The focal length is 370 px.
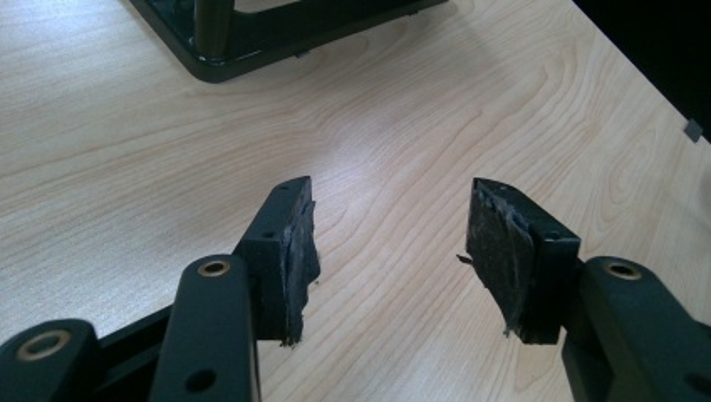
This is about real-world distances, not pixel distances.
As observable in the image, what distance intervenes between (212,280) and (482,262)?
0.070m

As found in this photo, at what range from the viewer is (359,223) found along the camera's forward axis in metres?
0.194

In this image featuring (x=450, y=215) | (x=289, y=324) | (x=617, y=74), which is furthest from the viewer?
(x=617, y=74)

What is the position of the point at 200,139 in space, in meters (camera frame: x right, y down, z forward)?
(-0.076, -0.030, 0.177)

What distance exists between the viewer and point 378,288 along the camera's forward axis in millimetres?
182

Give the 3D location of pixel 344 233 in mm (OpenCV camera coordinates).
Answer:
(-6, 17, 187)

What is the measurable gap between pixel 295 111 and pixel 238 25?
5.7cm

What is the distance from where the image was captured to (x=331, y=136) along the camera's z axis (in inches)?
8.33

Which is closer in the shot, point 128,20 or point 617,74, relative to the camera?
point 128,20

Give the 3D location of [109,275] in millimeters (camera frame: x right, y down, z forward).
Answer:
(-94, 28, 138)

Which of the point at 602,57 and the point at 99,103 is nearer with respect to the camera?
the point at 99,103

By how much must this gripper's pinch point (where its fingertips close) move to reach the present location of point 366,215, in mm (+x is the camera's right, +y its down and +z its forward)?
(-4, 6, 86)

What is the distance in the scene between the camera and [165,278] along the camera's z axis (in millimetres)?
145

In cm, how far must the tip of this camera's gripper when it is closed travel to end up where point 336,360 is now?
8.4

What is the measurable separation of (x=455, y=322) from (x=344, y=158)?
0.354 feet

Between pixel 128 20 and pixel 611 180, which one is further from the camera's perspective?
pixel 611 180

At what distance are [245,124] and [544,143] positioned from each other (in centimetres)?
24.2

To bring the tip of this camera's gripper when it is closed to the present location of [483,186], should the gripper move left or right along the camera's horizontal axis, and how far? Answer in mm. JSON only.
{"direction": "right", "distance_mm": 25}

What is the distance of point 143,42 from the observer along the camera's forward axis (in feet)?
0.617

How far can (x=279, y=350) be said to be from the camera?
150 mm

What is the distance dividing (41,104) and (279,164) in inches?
4.07

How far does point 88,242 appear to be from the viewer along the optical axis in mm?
139

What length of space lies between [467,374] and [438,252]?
64 millimetres

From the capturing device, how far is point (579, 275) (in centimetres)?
7.3

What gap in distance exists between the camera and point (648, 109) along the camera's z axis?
0.429m

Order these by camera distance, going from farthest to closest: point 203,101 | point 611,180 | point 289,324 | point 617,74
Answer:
point 617,74 → point 611,180 → point 203,101 → point 289,324

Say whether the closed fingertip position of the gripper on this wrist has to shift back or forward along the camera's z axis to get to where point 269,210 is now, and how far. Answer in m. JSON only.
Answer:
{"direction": "back", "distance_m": 0.025}
